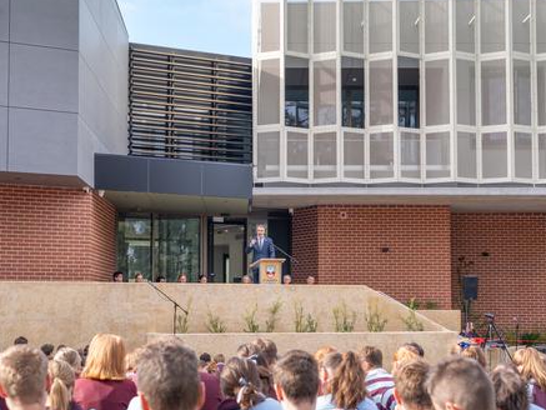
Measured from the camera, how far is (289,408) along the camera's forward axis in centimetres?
430

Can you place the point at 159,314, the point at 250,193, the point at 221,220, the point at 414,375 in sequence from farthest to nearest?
the point at 221,220, the point at 250,193, the point at 159,314, the point at 414,375

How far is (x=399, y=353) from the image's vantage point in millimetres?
7003

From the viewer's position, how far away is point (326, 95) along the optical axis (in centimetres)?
2211

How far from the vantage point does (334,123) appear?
22.1m

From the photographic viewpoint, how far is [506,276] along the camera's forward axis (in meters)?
24.9

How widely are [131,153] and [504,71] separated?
1034cm

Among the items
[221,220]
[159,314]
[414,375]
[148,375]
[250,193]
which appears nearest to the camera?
[148,375]

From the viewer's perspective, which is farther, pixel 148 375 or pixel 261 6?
pixel 261 6

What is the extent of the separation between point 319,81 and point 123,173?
6.41m

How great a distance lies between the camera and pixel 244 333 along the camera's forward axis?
50.4 ft

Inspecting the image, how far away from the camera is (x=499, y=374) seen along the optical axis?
448 centimetres

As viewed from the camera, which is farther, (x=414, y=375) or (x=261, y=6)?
(x=261, y=6)

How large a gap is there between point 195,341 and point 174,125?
951 centimetres

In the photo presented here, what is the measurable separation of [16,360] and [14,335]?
1102cm

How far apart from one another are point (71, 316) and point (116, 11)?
31.9 ft

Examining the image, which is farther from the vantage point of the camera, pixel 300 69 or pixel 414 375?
pixel 300 69

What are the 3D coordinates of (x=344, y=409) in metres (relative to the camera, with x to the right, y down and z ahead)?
(0.46, 1.32, 5.38)

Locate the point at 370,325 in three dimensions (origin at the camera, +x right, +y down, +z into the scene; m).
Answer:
(1.99, 2.46, 16.94)

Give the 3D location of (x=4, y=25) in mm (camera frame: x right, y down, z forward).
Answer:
(-5167, -3449, 15872)

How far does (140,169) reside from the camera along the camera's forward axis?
61.6 ft

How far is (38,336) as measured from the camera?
14496 mm

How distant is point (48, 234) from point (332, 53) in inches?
362
